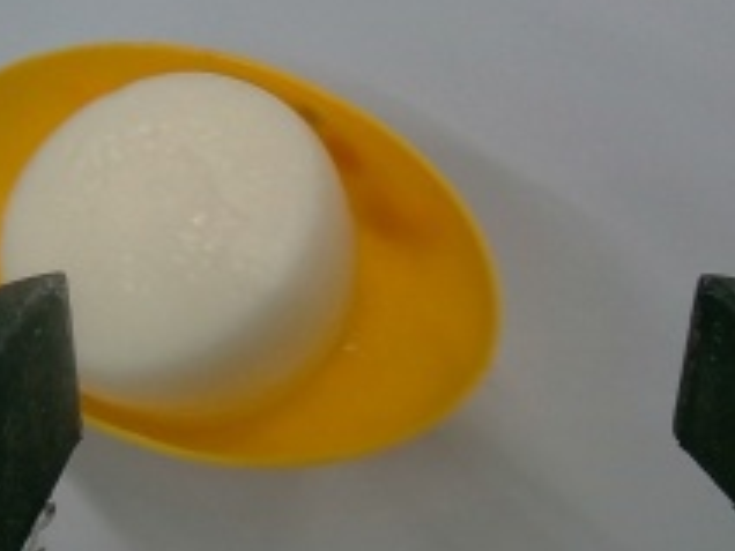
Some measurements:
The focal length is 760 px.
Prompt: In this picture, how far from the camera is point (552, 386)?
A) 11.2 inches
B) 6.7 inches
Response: B

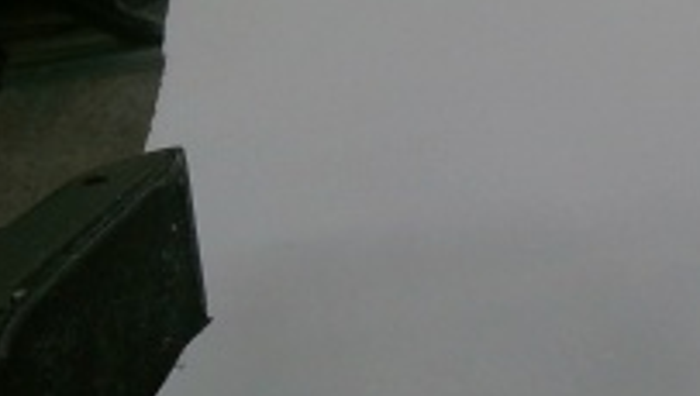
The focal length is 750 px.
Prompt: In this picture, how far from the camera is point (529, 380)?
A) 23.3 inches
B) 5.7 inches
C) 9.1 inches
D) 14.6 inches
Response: B

